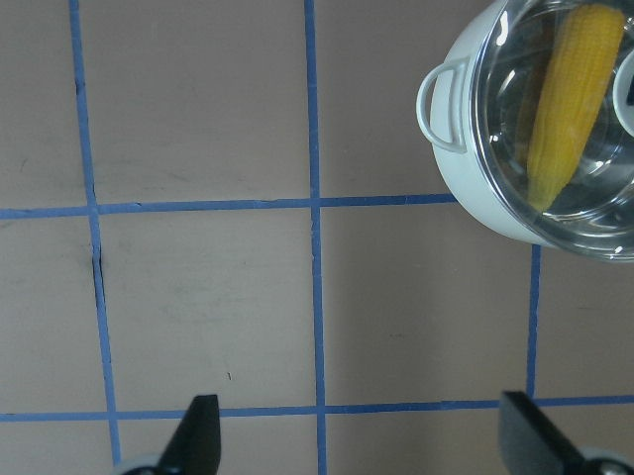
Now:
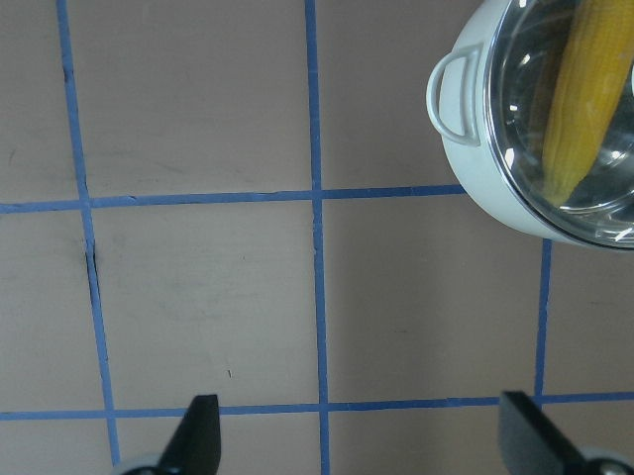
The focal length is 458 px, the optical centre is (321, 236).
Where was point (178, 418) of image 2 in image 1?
[179, 419]
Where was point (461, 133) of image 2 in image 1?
[449, 140]
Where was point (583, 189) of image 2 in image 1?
[566, 196]
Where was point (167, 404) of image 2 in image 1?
[168, 406]
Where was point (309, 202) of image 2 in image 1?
[308, 209]
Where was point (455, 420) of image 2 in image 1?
[448, 422]
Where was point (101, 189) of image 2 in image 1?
[109, 196]
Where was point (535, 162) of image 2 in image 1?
[520, 171]
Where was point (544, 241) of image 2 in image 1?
[533, 248]
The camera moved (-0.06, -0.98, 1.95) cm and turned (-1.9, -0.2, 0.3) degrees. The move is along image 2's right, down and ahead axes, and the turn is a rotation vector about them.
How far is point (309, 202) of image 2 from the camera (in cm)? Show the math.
Same point in image 1: (308, 209)
Lens distortion: small
Without the rotation = (308, 209) rotated by (1.9, 0.2, -0.3) degrees = (309, 194)
Shift in y = 194 − 202 = -8 px, too small to triangulate
Estimated depth ≈ 47.3 cm
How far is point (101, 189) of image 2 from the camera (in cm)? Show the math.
Same point in image 1: (109, 196)
Lens distortion: small
Without the rotation = (109, 196) rotated by (1.9, 0.2, -0.3) degrees = (110, 182)
Shift in x = 110 − 101 = 9 px, too small to triangulate
Estimated depth ≈ 47.1 cm
